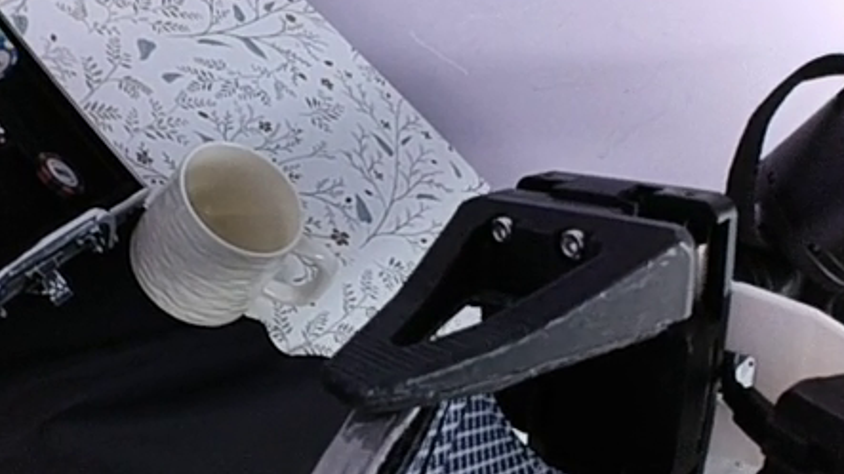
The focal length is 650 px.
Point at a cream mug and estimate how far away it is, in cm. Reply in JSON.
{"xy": [195, 254], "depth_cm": 37.4}
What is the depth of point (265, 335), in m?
0.45
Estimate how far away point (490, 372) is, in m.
0.12
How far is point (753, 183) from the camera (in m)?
0.20
